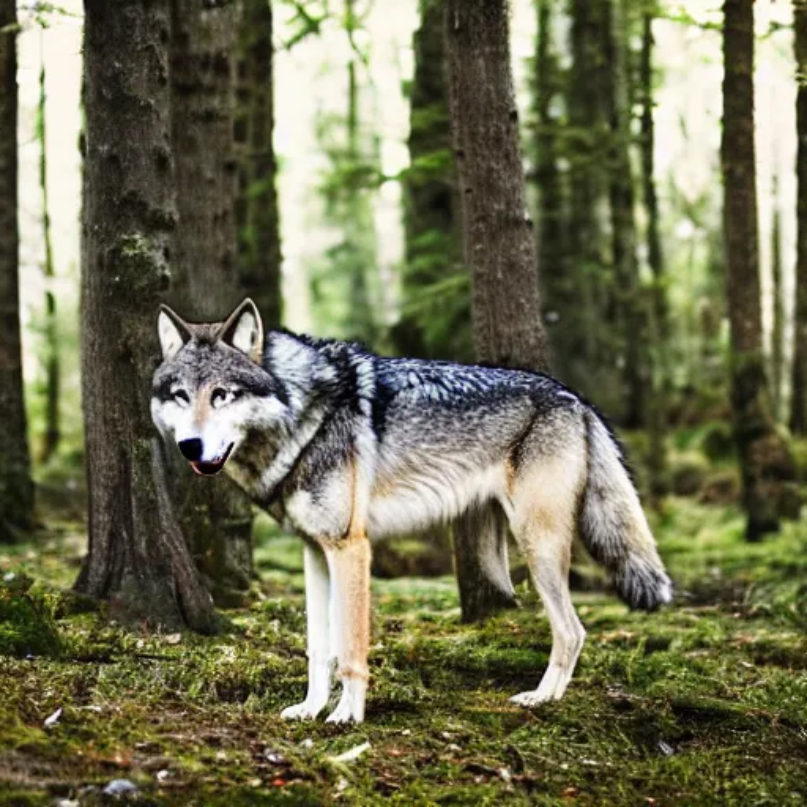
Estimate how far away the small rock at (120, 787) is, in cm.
429.3
